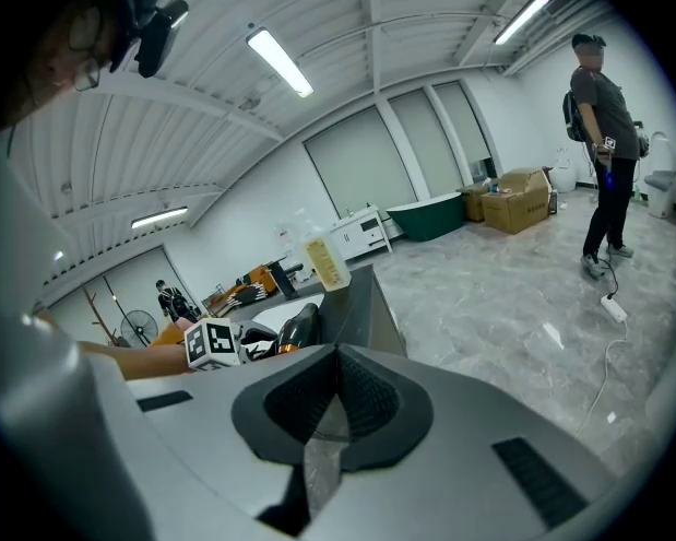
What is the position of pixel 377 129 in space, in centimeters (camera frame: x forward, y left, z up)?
(245.4, -73.2, 262.2)

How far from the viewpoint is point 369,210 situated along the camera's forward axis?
8.893 feet

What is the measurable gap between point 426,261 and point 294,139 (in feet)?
10.763

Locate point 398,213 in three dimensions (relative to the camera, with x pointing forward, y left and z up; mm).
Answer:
(2440, -950, 897)

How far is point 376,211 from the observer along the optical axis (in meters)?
2.559

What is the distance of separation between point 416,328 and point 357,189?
2729 millimetres

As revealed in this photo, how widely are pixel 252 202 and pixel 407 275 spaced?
351.4 cm

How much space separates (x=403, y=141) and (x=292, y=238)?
2.912m

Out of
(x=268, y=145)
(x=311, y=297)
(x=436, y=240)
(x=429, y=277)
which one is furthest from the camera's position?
(x=268, y=145)

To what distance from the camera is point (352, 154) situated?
107.27 inches

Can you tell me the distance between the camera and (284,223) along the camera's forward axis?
3418 mm

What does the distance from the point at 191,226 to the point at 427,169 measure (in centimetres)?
611.0

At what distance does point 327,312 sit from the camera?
48.8 centimetres

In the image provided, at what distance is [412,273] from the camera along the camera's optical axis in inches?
74.56

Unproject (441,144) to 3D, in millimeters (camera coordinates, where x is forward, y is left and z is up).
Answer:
(2351, -1975, 2379)

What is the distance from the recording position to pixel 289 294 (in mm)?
751

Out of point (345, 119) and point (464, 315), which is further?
point (345, 119)

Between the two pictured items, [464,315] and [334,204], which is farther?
[334,204]

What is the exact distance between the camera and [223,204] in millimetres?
3451

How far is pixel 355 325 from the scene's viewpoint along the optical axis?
0.381 metres

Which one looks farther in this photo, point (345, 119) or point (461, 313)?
point (345, 119)

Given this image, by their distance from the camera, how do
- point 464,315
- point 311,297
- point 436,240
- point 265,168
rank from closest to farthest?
point 311,297 < point 464,315 < point 436,240 < point 265,168

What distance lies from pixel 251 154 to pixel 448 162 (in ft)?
12.748
